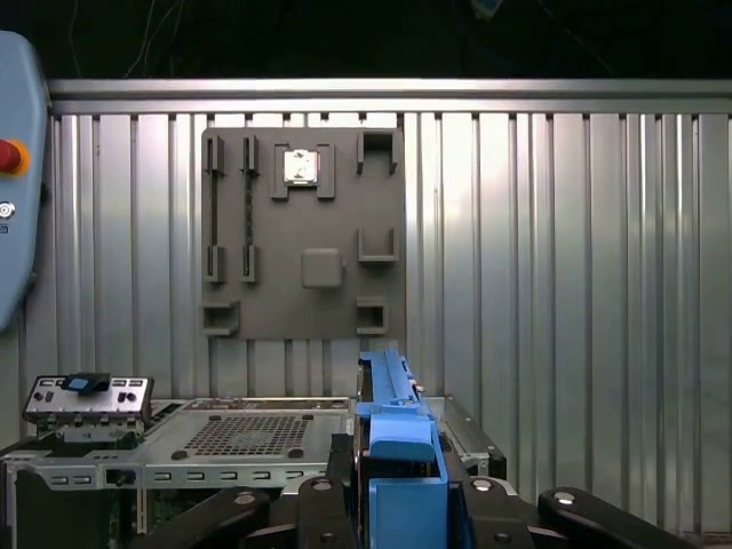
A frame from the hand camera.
1. Of the two, the spot at pixel (x=213, y=33) and the blue rail at pixel (x=395, y=429), which one is farther back?
(a) the blue rail at pixel (x=395, y=429)
(b) the spot at pixel (x=213, y=33)
(b) the spot at pixel (x=213, y=33)
2. Distance, the grey fixture plate at pixel (x=303, y=235) to the blue rail at pixel (x=395, y=429)?
(a) 0.20 meters
(b) 0.35 meters
(b) 0.35 meters
3. how far away is the grey fixture plate at pixel (x=303, y=235) from the camera in this shot
(a) 0.79 meters
(b) 0.46 meters
(b) 0.46 meters
4. Is distance camera to the spot at pixel (x=610, y=100) smaller than 0.9 meters?
(a) Yes
(b) No
(a) Yes
5. How far is the spot at pixel (x=436, y=104) from me, looking through this camera?
(a) 0.47 meters
(b) 0.97 meters
(a) 0.47 meters
